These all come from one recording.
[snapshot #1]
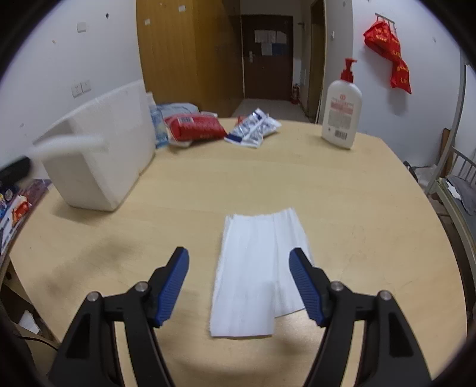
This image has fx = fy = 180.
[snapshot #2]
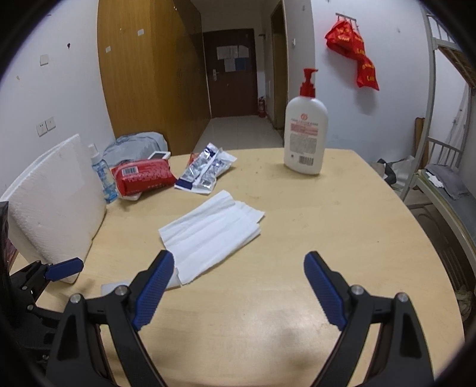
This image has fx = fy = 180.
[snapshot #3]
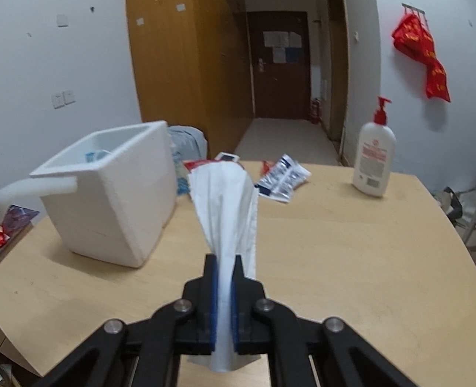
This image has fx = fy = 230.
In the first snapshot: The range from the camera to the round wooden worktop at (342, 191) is 24.6 cm.
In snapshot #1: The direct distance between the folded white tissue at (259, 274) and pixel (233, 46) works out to 331.9 cm.
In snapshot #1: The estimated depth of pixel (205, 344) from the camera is 11.8 cm.
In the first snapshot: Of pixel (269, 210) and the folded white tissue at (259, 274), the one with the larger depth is pixel (269, 210).
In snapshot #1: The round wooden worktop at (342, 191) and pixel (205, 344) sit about 26.5 cm from each other.
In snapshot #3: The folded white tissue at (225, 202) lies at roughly 12.7 cm from the camera.
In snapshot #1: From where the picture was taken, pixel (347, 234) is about 19.1 cm away.
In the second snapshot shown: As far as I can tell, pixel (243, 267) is 19.8 cm from the camera.
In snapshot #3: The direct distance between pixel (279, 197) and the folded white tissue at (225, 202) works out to 31.4 cm.
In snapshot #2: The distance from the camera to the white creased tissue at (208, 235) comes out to 23.1 cm.
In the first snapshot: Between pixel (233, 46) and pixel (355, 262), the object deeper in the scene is pixel (233, 46).
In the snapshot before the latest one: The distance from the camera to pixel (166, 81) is 137.6 cm.
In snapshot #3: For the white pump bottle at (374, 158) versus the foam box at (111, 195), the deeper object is the white pump bottle.
